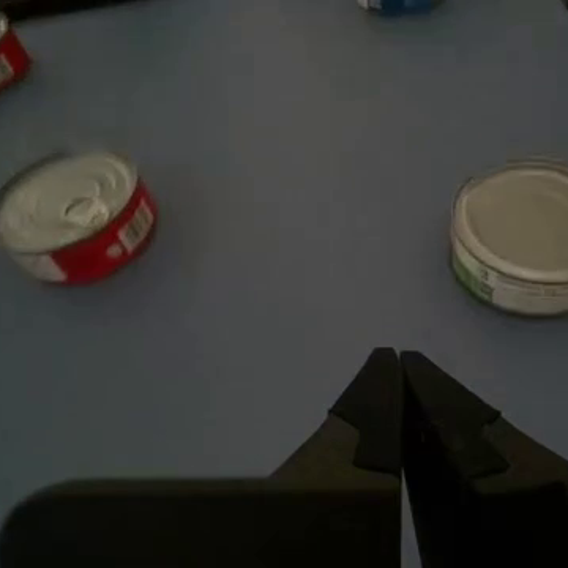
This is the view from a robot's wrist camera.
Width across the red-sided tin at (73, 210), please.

7.7 cm or so.

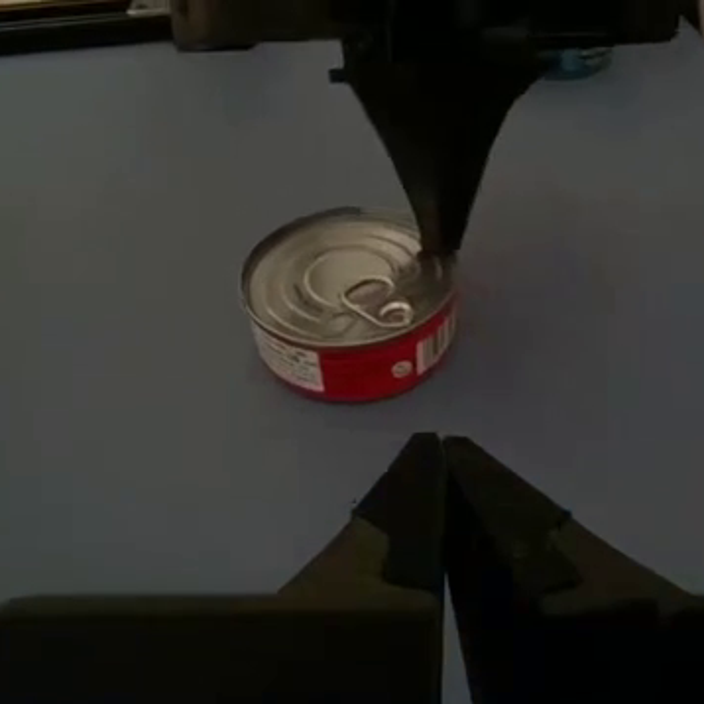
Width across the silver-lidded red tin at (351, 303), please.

7.7 cm or so.

